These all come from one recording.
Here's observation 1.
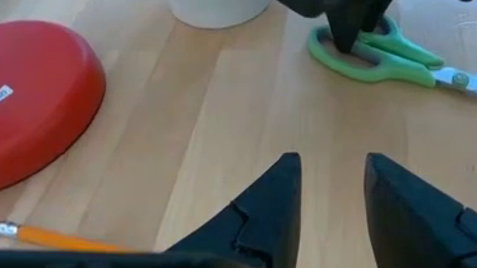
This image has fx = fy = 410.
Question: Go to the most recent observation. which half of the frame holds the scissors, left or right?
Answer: right

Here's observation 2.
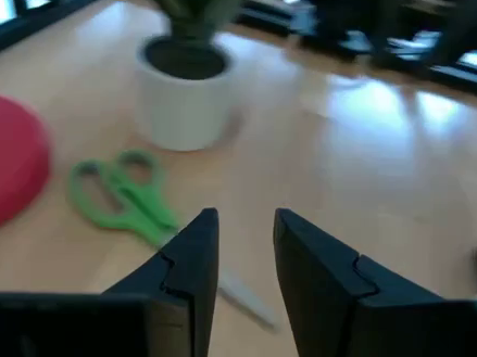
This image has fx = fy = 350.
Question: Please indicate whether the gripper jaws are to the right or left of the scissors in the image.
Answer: right

